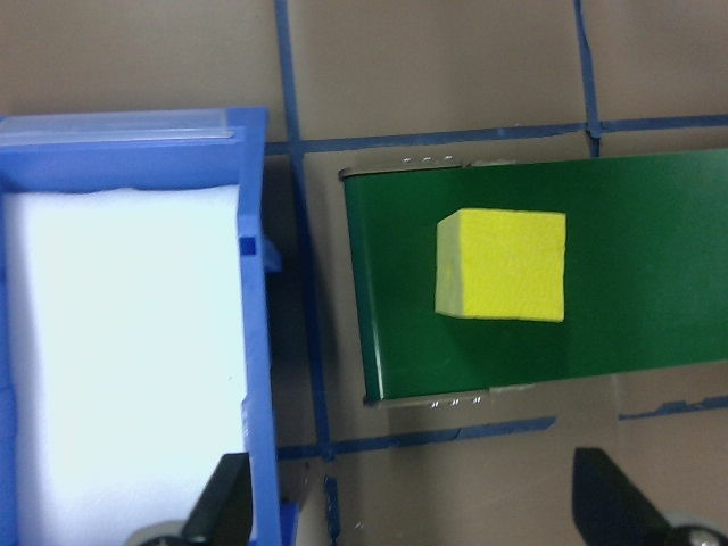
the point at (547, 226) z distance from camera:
30.8 cm
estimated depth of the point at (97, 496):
37.1 cm
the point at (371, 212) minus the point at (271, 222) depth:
-6.0 cm
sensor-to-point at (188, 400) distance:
37.8 cm
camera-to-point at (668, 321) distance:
35.1 cm
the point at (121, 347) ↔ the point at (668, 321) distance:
37.9 cm
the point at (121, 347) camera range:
37.7 cm
